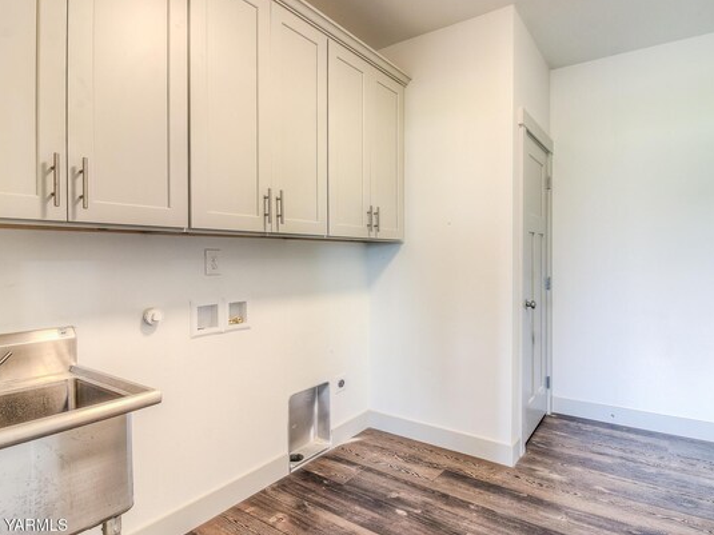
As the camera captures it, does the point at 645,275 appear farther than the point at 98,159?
Yes

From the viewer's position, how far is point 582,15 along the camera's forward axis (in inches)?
102

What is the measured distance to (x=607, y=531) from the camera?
1911mm

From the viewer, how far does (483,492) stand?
2.26m

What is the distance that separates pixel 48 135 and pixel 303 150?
107cm

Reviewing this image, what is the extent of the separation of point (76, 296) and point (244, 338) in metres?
0.80

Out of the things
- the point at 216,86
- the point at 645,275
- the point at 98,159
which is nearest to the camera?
the point at 98,159

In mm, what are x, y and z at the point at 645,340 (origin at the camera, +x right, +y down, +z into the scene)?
(2073, 527, 3007)

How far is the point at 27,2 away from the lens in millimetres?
1255

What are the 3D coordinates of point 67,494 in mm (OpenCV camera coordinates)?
(-755, 593, 1170)

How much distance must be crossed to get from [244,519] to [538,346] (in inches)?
85.9

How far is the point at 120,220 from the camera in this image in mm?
1461

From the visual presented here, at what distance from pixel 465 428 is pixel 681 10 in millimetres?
2873

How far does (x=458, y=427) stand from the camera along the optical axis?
2.76 metres

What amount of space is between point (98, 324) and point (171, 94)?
917 millimetres

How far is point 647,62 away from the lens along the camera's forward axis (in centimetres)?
297

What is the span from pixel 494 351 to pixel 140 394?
199cm

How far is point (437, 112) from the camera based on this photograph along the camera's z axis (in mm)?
2802

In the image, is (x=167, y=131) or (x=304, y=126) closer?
(x=167, y=131)

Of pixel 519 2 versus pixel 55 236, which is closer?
pixel 55 236

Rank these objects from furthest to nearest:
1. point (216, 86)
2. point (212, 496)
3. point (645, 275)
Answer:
point (645, 275), point (212, 496), point (216, 86)

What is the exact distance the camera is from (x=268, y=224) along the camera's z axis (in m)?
1.95

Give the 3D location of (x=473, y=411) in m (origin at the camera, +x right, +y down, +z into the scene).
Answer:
(0.74, 0.91, 2.70)
